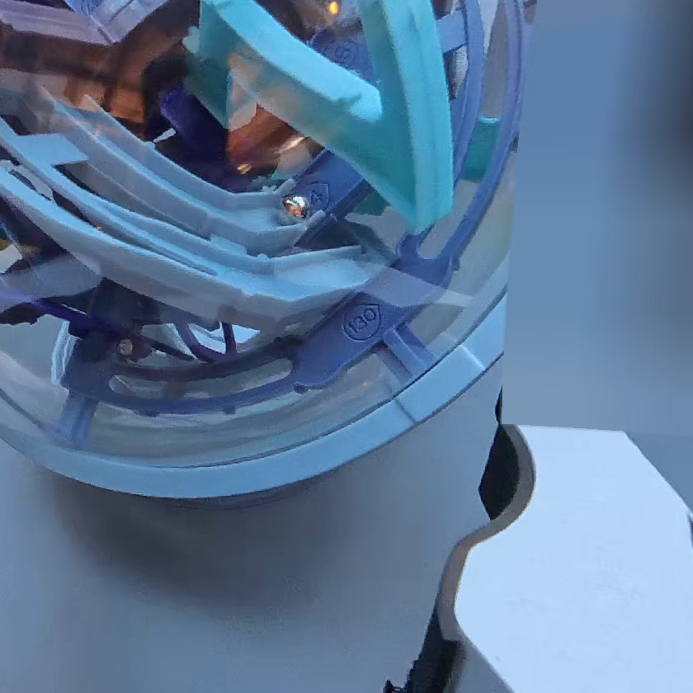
Q1. The maze ball near (162, 33) and the surface at (76, 568): which of them is farther from the lens?
A: the surface at (76, 568) B: the maze ball near (162, 33)
A1. A

Q2. the depth at the small steel ball near (293, 203)?
A: 2 cm B: 5 cm C: 10 cm D: 20 cm
A2. C

Q3. Estimate the distance that separates the surface at (231, 67) and the small steel ball near (293, 203). I need it in cm. Roughly is fine.
A3. 2 cm.

